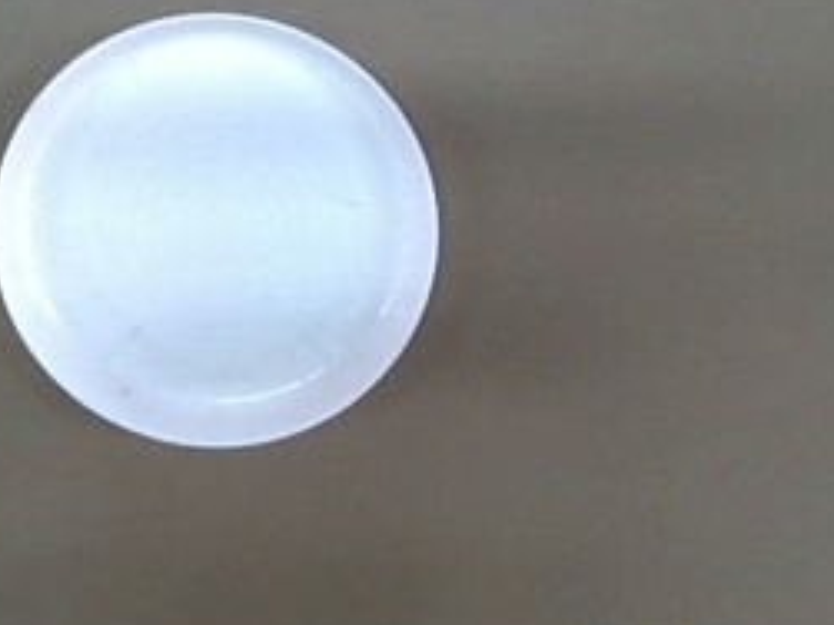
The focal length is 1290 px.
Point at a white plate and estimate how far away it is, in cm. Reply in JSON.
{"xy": [214, 211], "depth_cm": 54.7}
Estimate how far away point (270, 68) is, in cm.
53.3
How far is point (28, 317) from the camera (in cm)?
54.2
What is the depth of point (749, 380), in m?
0.575
